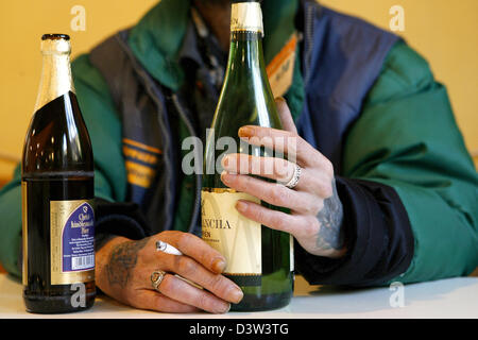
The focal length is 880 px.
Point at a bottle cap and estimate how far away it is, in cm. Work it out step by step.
Pixel: (55, 44)
Edge pixels: (41, 43), (70, 46)
Size in the image = √((70 - 41)² + (46 - 43)²) = 29 px
True size ≈ 2.7 cm
Distance = focal length × true size / size in the image = 880 × 2.7 / 29 = 81.9 cm
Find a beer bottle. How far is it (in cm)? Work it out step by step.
Pixel: (57, 193)
Edge pixels: (55, 34), (60, 310)
Size in the image = √((60 - 55)² + (310 - 34)²) = 276 px
True size ≈ 25.9 cm
Distance = focal length × true size / size in the image = 880 × 25.9 / 276 = 82.6 cm
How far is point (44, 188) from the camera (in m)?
0.815
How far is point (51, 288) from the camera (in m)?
0.819
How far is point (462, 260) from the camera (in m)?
1.084
